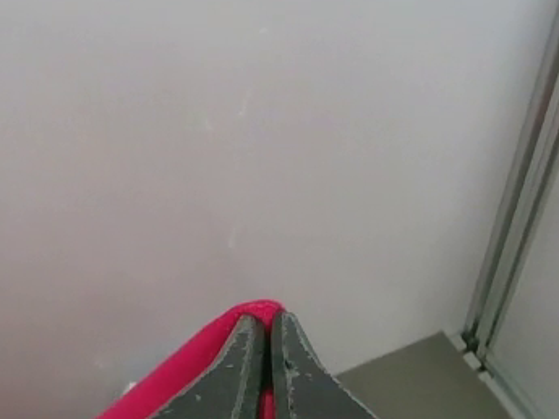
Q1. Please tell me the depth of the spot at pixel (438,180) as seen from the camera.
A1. Roughly 22.6 in.

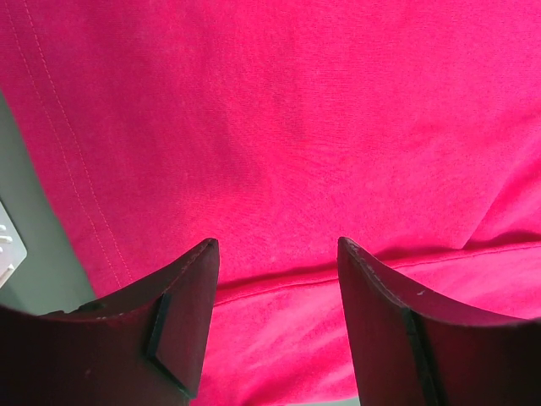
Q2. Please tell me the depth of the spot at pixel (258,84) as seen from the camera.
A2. Roughly 6.2 in.

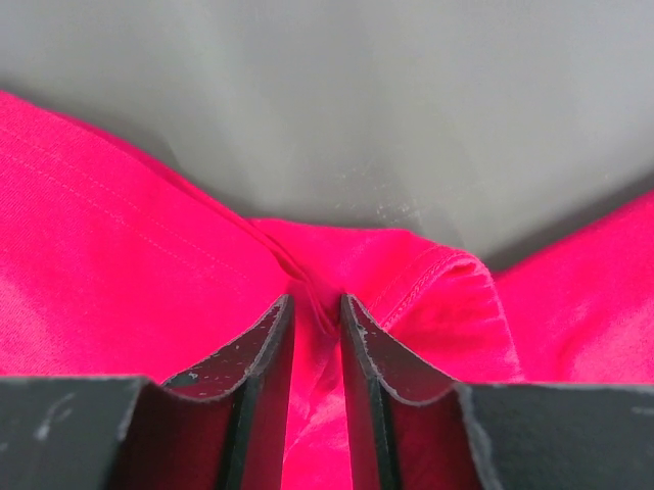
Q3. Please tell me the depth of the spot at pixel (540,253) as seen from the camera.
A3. Roughly 6.8 in.

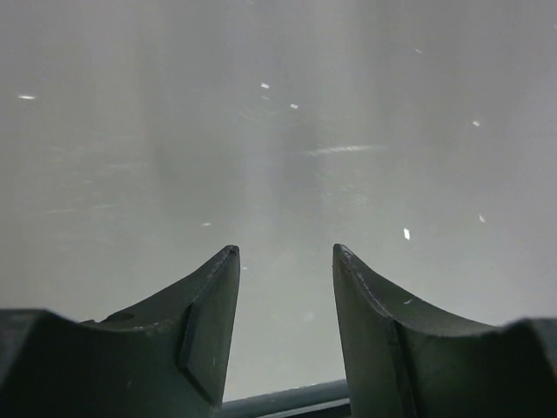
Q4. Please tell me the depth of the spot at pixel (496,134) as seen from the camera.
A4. Roughly 9.4 in.

